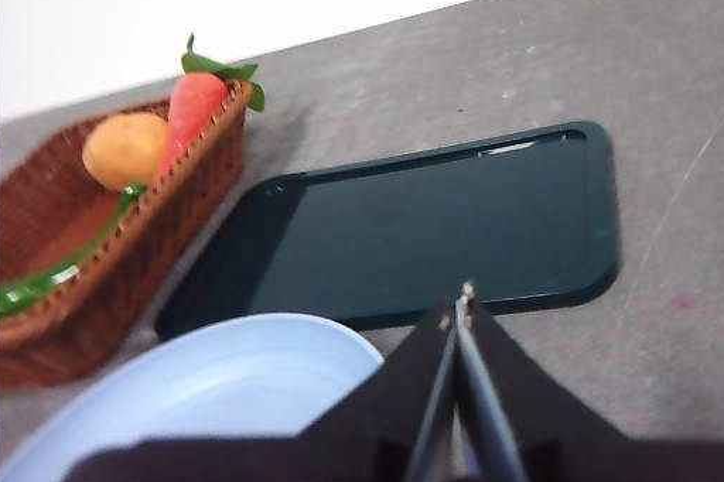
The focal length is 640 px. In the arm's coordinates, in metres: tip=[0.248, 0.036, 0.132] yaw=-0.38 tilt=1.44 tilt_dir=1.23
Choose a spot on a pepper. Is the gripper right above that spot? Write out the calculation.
Pepper: at (16, 293)
Going straight down, the gripper lands: below the image
Offset right in the image ≈ -0.306 m
Offset up in the image ≈ 0.211 m
Image right, in the arm's axes = (cos(yaw), sin(yaw)) = (cos(-0.38), sin(-0.38)) = (0.929, -0.371)
Image up, in the arm's axes = (-sin(yaw), cos(yaw)) = (0.371, 0.929)
Move = offset right * image right + offset up * image up = -0.306 * (0.929, -0.371) + 0.211 * (0.371, 0.929) = (-0.206, 0.310) m
Goal = tip + move = (0.248, 0.036) + (-0.206, 0.310) = (0.042, 0.346) m
Distance to move = sqrt((-0.206)^2 + 0.310^2) = 0.372 m
Lined up (within 0.02 m)? 0.372 >= 0.02, so no
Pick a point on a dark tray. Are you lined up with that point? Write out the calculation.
Dark tray: at (362, 243)
Going straight down, the gripper lands: below the image
Offset right in the image ≈ -0.089 m
Offset up in the image ≈ 0.220 m
Image right, in the arm's axes = (cos(yaw), sin(yaw)) = (cos(-0.38), sin(-0.38)) = (0.929, -0.371)
Image up, in the arm's axes = (-sin(yaw), cos(yaw)) = (0.371, 0.929)
Move = offset right * image right + offset up * image up = -0.089 * (0.929, -0.371) + 0.220 * (0.371, 0.929) = (-0.001, 0.237) m
Goal = tip + move = (0.248, 0.036) + (-0.001, 0.237) = (0.247, 0.273) m
Distance to move = sqrt((-0.001)^2 + 0.237^2) = 0.237 m
Lined up (within 0.02 m)? 0.237 >= 0.02, so no
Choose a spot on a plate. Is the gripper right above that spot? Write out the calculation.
Plate: at (252, 376)
Going straight down, the gripper lands: below the image
Offset right in the image ≈ -0.139 m
Offset up in the image ≈ 0.132 m
Image right, in the arm's axes = (cos(yaw), sin(yaw)) = (cos(-0.38), sin(-0.38)) = (0.929, -0.371)
Image up, in the arm's axes = (-sin(yaw), cos(yaw)) = (0.371, 0.929)
Move = offset right * image right + offset up * image up = -0.139 * (0.929, -0.371) + 0.132 * (0.371, 0.929) = (-0.080, 0.174) m
Goal = tip + move = (0.248, 0.036) + (-0.080, 0.174) = (0.168, 0.210) m
Distance to move = sqrt((-0.080)^2 + 0.174^2) = 0.192 m
Lined up (within 0.02 m)? 0.192 >= 0.02, so no
